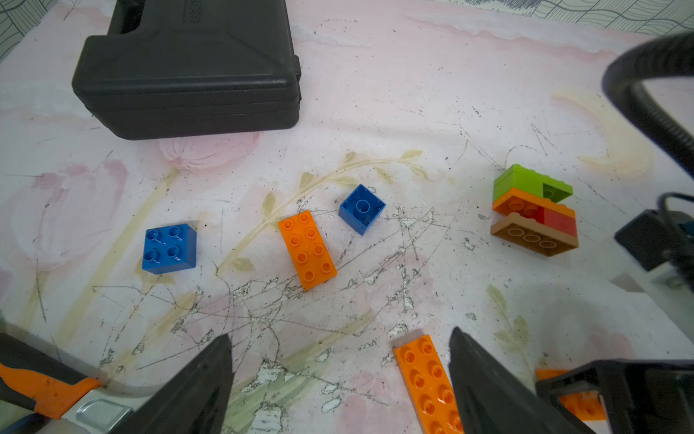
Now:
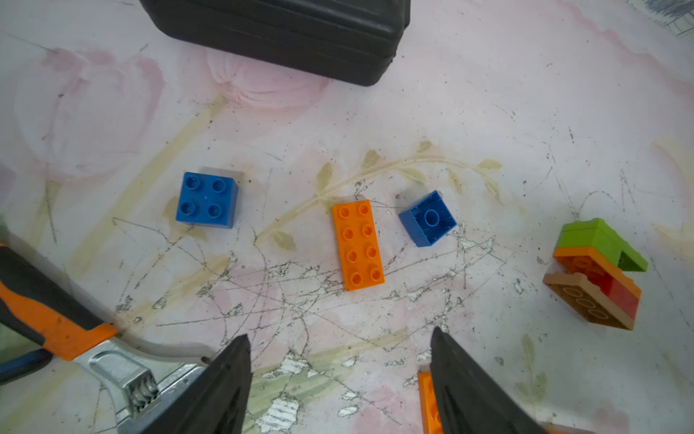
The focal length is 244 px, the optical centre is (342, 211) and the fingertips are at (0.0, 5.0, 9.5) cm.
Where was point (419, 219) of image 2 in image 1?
[353, 211]
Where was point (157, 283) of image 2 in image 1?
[134, 331]
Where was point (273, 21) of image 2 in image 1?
[197, 102]
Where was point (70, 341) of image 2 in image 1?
[58, 398]
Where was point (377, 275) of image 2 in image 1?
[327, 267]
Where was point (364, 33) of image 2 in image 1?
[265, 89]
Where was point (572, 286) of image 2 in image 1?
[510, 226]
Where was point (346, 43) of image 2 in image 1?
[256, 100]
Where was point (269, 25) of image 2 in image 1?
[195, 106]
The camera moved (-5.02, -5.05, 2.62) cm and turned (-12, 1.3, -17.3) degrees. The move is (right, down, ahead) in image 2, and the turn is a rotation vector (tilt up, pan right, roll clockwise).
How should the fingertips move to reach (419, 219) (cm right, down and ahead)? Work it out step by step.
Same point in image 1: (353, 211)
Lens distortion: small
With the camera's turn undone = (353, 211) rotated by (12, -1.3, 17.3) degrees = (355, 162)
Parallax in x = 355 - 419 = -64 px
Pixels from centre = 355 - 342 = 13 px
Depth = (focal length * move right - pixels from centre * move ahead) / parallax = (244 * (-5.02) - 13 * 2.62) / (-64) = (-1224.88 - 34.06) / (-64) = -1258.94 / (-64) = 19.7 cm
Right of the camera = (x - centre x) * depth / focal length = (419 - 342) * 19.7 / 244 = 6.2 cm
Down from the camera = (y - centre y) * depth / focal length = (219 - 211) * 19.7 / 244 = 0.6 cm
Offset = (right, down, depth) - fingertips = (6.2, 0.6, 19.7) - (0.0, 5.0, 9.5) = (6.2, -4.4, 10.2) cm
Between the fingers? no
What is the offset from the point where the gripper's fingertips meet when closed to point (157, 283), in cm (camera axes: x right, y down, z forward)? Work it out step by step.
Same point in image 1: (134, 331)
Lens distortion: small
With the camera's turn undone = (134, 331) rotated by (12, -1.3, 17.3) degrees = (117, 211)
Parallax in y = 211 - 283 = -72 px
Pixels from centre = 211 - 211 = 0 px
Depth = (focal length * move down - pixels from centre * move ahead) / parallax = (244 * (-5.05) - 0 * 2.62) / (-72) = (-1232.2 - 0) / (-72) = -1232.2 / (-72) = 17.1 cm
Right of the camera ≈ -13.0 cm
Down from the camera ≈ 4.8 cm
Offset = (right, down, depth) - fingertips = (-13.0, 4.8, 17.1) - (0.0, 5.0, 9.5) = (-13.0, -0.2, 7.6) cm
Between the fingers? no
